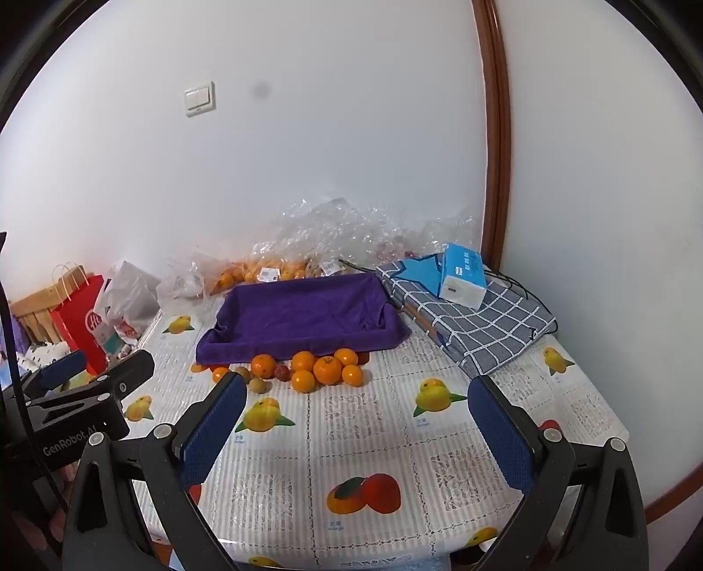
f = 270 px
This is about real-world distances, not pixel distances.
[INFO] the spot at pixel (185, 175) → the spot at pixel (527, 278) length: 99 cm.
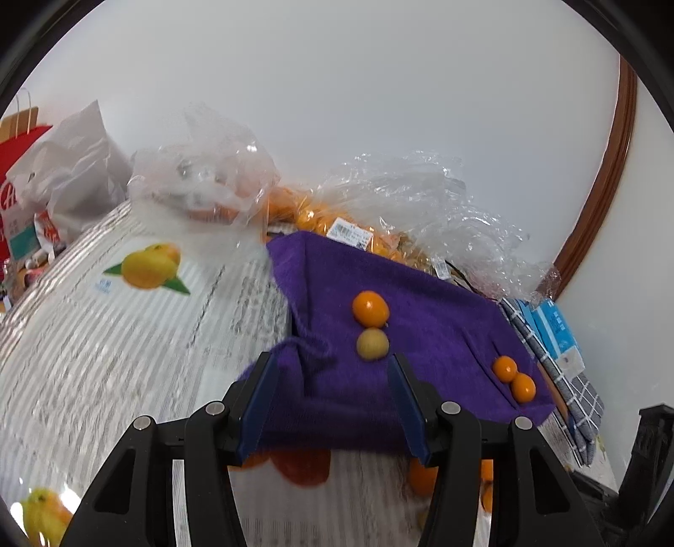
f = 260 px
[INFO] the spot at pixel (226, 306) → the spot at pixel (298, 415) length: 12 cm.
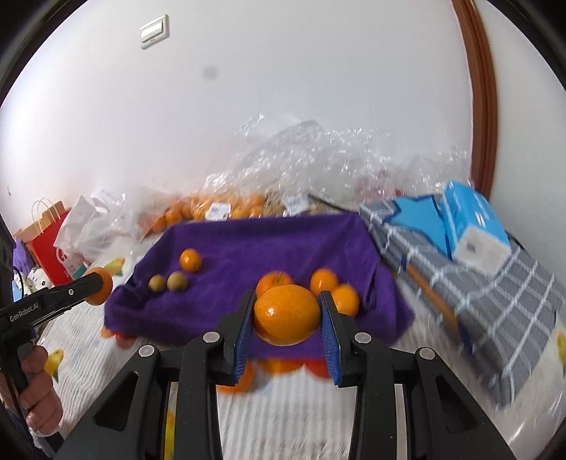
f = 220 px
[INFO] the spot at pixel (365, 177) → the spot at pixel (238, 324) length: 40 cm.
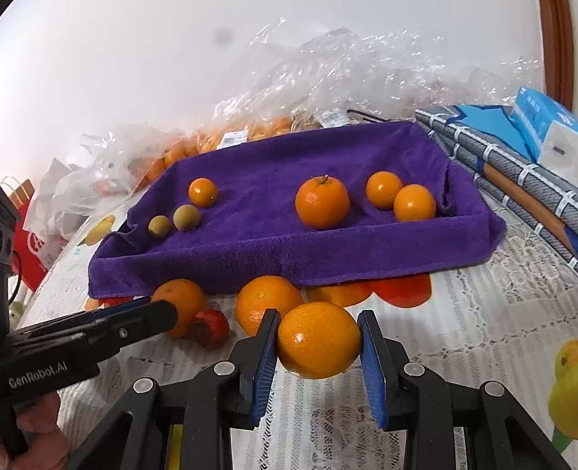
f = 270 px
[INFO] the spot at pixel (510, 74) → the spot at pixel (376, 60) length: 27 cm.
